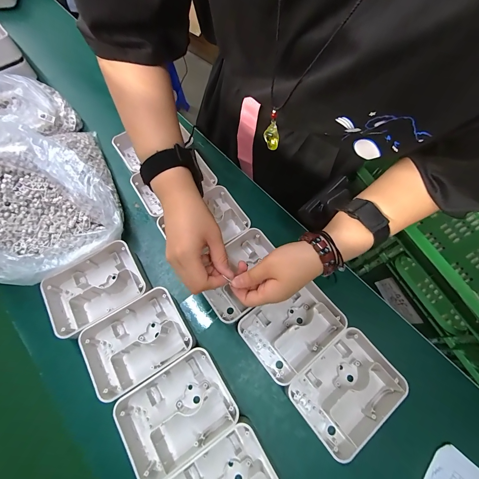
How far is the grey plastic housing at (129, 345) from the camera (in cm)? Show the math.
Edge pixels: (89, 374), (182, 318)
Real span ≈ 15.0 cm
Span in the image = √((182 − 89)² + (374 − 318)²) = 109 px
Focal length ≈ 260 px
Distance = focal length × real span ÷ span in the image = 260 × 15.0 ÷ 109 = 35.8 cm
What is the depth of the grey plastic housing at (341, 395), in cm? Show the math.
Edge pixels: (312, 429), (386, 358)
Real span ≈ 13.3 cm
Span in the image = √((386 − 312)² + (429 − 358)²) = 103 px
Distance = focal length × real span ÷ span in the image = 260 × 13.3 ÷ 103 = 33.6 cm
